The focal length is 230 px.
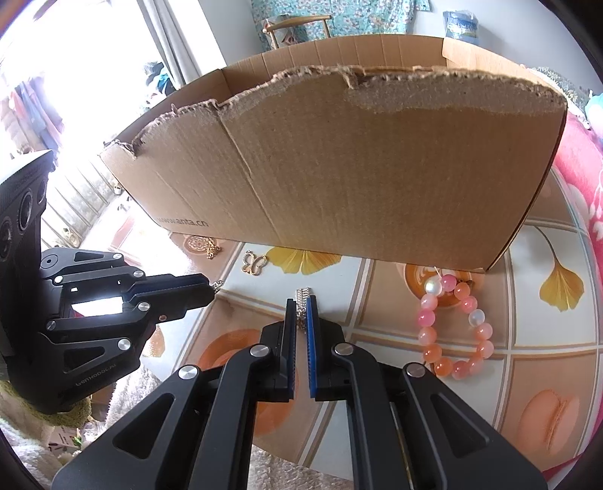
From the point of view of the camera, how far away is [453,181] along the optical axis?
0.254 ft

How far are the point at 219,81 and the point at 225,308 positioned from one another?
0.310m

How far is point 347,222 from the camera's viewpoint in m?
0.126

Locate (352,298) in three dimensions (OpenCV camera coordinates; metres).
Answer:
(0.033, 0.031, 0.141)

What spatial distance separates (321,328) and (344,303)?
3.9 cm

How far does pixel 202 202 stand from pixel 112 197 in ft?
7.659

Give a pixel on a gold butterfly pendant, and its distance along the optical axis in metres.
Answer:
[254,263], 0.177 metres

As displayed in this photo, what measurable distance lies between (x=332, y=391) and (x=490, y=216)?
0.105 m

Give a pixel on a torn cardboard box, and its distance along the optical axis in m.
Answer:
[358,170], 0.092 m

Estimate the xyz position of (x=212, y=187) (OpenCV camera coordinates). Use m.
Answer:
(-0.055, -0.039, 0.136)

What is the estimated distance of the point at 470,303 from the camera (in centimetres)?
11.1

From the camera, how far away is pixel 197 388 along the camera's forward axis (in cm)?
6.4

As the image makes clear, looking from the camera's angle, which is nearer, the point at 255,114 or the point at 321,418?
the point at 255,114

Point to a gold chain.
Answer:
[213, 251]

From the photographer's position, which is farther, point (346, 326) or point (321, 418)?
point (346, 326)

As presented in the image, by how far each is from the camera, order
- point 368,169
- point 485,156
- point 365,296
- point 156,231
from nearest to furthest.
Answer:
point 485,156 < point 368,169 < point 365,296 < point 156,231

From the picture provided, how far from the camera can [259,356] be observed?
8.1 centimetres

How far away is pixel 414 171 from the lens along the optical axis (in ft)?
0.268

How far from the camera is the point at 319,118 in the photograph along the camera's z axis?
7.6 centimetres

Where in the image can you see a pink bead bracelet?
[454,328]

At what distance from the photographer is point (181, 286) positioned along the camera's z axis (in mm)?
140
